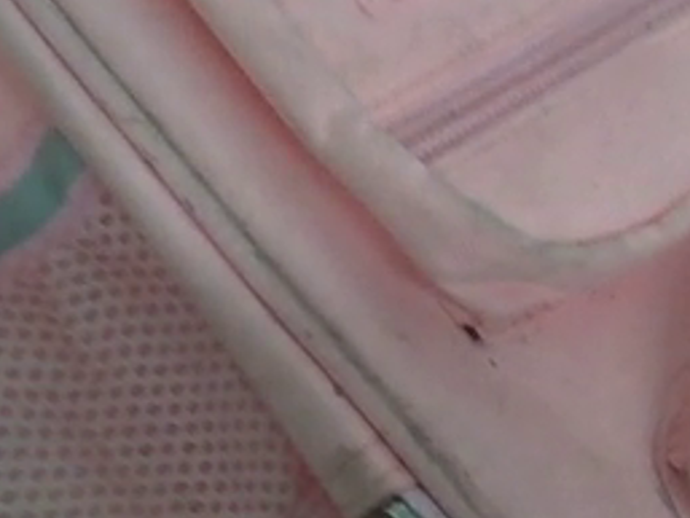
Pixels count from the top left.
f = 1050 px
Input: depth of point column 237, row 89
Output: about 6.2 inches
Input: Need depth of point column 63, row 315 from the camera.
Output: about 6.3 inches
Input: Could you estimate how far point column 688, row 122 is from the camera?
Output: about 6.6 inches
